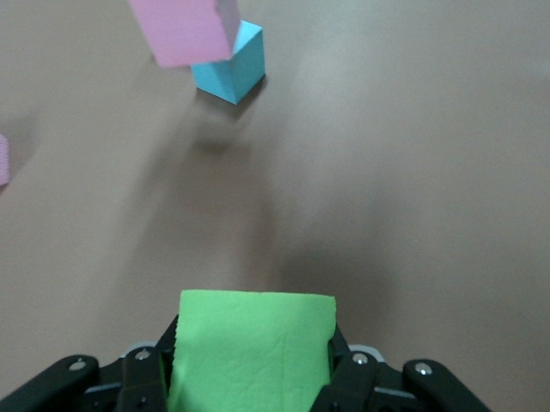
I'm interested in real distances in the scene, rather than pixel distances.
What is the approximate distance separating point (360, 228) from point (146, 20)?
0.230m

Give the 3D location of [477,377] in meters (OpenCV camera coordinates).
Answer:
(0.145, 0.122, 0.239)

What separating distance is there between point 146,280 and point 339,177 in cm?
20.0

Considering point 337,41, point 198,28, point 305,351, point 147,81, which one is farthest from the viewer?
point 337,41

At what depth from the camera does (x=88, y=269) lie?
28.8cm

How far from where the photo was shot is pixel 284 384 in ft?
0.378

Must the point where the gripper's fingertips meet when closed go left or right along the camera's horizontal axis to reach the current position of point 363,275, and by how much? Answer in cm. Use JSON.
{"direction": "right", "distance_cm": 8.2}

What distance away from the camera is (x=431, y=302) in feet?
0.871

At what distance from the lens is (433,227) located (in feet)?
0.973

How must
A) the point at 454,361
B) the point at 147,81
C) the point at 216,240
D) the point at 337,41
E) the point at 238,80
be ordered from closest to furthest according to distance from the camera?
1. the point at 454,361
2. the point at 216,240
3. the point at 238,80
4. the point at 147,81
5. the point at 337,41

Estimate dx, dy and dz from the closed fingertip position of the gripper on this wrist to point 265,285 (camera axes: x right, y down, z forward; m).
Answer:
(0.000, 0.001, 0.112)

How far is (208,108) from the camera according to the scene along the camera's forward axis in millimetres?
374

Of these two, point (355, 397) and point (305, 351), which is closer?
point (355, 397)

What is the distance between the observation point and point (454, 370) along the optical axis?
0.794 ft

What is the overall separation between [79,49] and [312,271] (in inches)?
16.51

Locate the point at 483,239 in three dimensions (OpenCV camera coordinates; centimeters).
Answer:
(18.0, 2.6, 29.0)

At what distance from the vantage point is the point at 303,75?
0.396 meters

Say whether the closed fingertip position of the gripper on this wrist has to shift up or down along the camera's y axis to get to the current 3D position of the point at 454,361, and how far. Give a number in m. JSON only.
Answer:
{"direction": "down", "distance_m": 0.051}

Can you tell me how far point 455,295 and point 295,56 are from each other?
0.323 m

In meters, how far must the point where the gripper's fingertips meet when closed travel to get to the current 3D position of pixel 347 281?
0.131

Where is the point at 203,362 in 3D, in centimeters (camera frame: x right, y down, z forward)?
(-2.6, 5.4, 11.6)

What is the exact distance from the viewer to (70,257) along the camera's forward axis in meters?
0.294

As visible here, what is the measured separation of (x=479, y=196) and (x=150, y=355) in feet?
1.016

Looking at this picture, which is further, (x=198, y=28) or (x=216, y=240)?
(x=216, y=240)

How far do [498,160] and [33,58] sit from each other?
0.562 metres

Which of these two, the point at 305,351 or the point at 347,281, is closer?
the point at 305,351

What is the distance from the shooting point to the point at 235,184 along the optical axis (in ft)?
1.065
